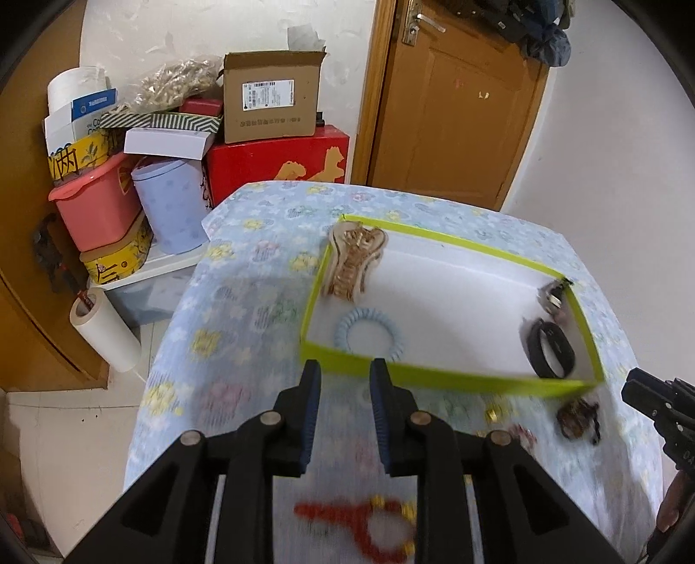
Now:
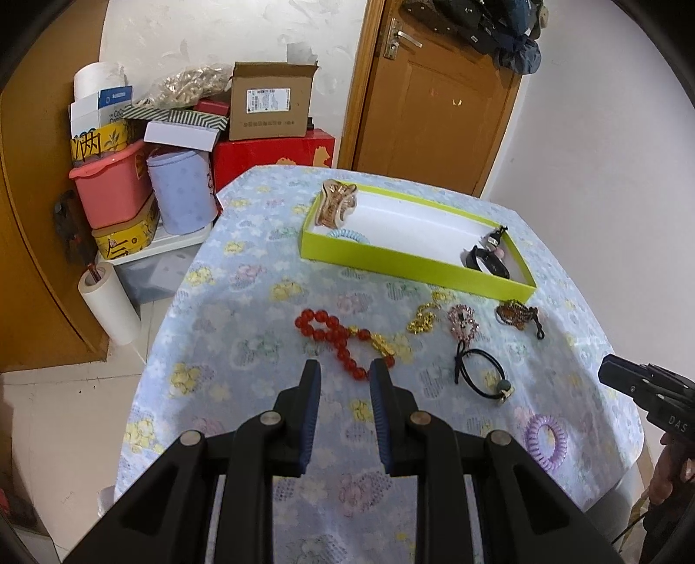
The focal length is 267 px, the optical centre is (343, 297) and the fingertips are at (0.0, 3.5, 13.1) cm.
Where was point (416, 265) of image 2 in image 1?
[466, 379]
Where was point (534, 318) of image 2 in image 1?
[593, 417]
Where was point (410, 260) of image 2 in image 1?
[458, 376]
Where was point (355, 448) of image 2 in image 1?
out of view
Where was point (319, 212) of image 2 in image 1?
[330, 279]
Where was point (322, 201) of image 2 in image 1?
[333, 261]
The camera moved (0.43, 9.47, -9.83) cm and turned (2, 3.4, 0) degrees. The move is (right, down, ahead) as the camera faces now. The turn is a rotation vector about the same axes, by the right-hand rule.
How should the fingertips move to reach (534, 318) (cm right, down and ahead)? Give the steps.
Same point in image 1: (593, 417)
Lens distortion: too large to triangulate
Depth by eye ≈ 25.7 cm
Right of the camera ≈ 22.6 cm
Down from the camera ≈ 2.5 cm
Offset = (right, down, depth) - fingertips = (22.6, 2.5, 25.7) - (0.0, 3.5, 13.1) = (22.6, -1.0, 12.6) cm
Between the fingers? no
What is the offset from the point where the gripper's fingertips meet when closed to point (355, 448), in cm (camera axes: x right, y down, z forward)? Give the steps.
Same point in image 1: out of view, so can't triangulate
Depth by eye ≈ 15.2 cm
Right of the camera ≈ 0.8 cm
Down from the camera ≈ 9.7 cm
Offset = (right, down, depth) - fingertips = (0.8, 9.7, 15.2) - (0.0, 3.5, 13.1) = (0.8, 6.2, 2.1) cm
Between the fingers? no
